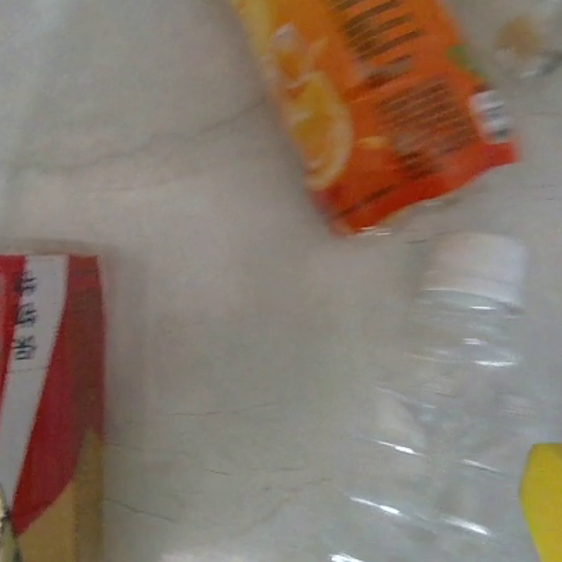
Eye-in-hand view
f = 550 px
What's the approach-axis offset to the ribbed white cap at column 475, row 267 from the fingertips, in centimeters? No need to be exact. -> 9 centimeters
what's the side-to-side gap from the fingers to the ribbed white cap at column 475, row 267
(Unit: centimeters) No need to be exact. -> 7 centimeters right
